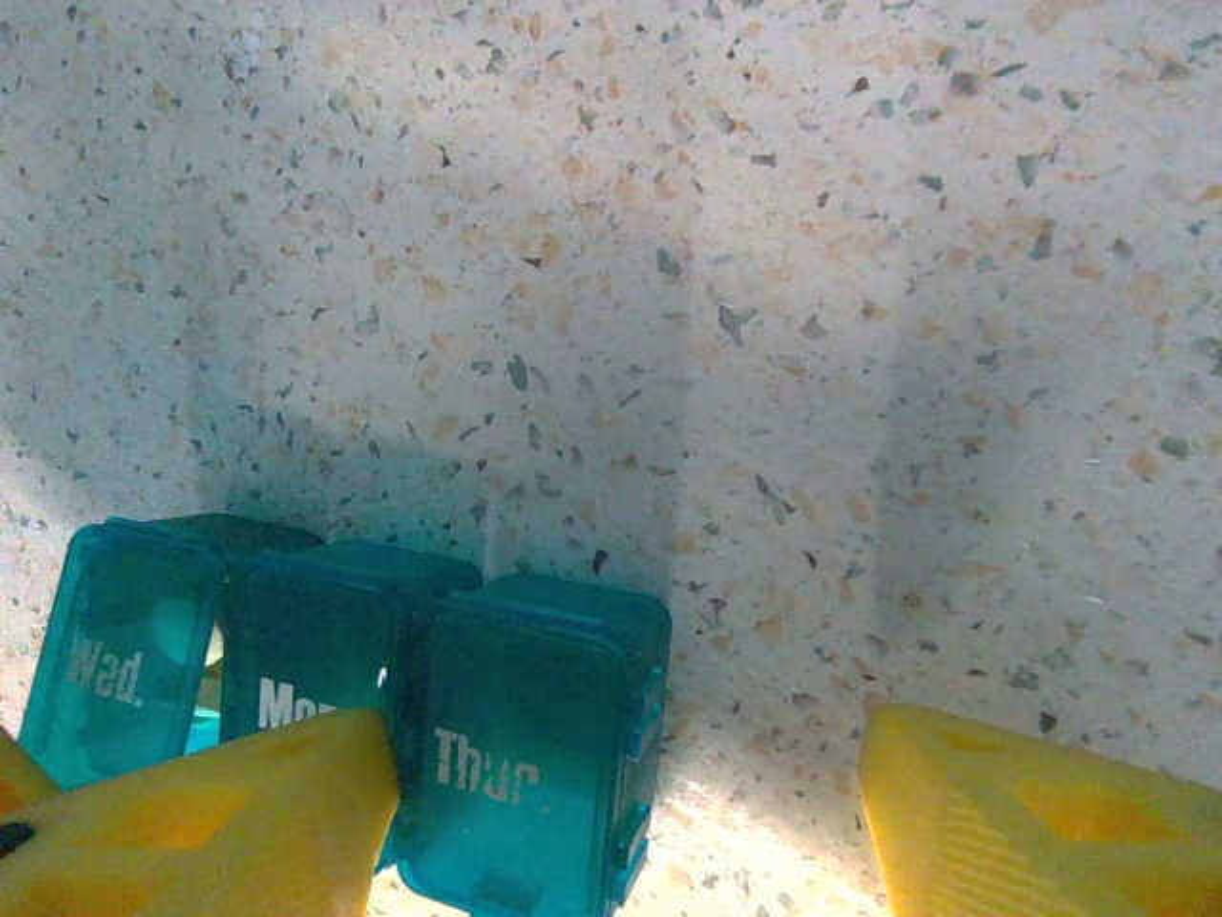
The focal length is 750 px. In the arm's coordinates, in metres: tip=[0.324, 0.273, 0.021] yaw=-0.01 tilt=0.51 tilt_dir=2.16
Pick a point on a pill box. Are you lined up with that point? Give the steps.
Pill box: at (516, 738)
Spot straight below the gripper: (624, 743)
Error right in the picture ≈ -0.009 m
Error up in the picture ≈ 0.004 m
Picture right, in the arm's axes = (cos(yaw), sin(yaw)) = (cos(-0.01), sin(-0.01)) = (1.000, -0.010)
Picture up, in the arm's axes = (-sin(yaw), cos(yaw)) = (0.010, 1.000)
Move = error right · picture right + error up · picture up = -0.009 · (1.000, -0.010) + 0.004 · (0.010, 1.000) = (-0.009, 0.004) m
Target = tip + move = (0.324, 0.273) + (-0.009, 0.004) = (0.315, 0.277) m
Distance to move = √((-0.009)² + 0.004²) = 0.010 m
Lined up (within 0.02 m)? 0.010 < 0.02, so yes
